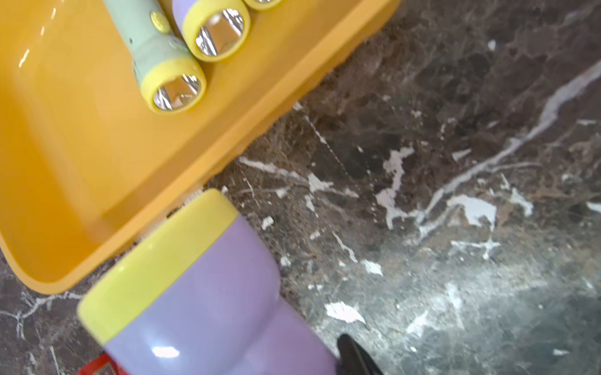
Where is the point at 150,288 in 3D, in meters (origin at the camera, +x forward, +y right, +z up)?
(0.058, -0.031, -0.019)

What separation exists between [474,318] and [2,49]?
425mm

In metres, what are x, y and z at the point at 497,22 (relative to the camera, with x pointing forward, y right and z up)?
(0.190, 0.119, 0.094)

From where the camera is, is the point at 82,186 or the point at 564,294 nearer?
the point at 564,294

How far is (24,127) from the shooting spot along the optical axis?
0.245 m

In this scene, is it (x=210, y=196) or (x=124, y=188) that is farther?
(x=124, y=188)

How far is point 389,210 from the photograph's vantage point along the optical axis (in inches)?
8.14

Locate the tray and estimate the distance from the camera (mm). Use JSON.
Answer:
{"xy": [12, 204], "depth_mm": 209}

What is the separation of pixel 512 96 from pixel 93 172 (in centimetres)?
32.0

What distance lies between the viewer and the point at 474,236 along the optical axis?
201 mm

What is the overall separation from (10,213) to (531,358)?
372 millimetres

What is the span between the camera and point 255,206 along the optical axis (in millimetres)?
216

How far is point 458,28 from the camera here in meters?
0.195

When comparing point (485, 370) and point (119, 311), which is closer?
point (119, 311)

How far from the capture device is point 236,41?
19.3 centimetres

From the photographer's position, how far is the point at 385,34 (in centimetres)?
20.3

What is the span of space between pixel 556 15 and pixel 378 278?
7.10 inches

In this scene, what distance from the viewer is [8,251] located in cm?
19.0
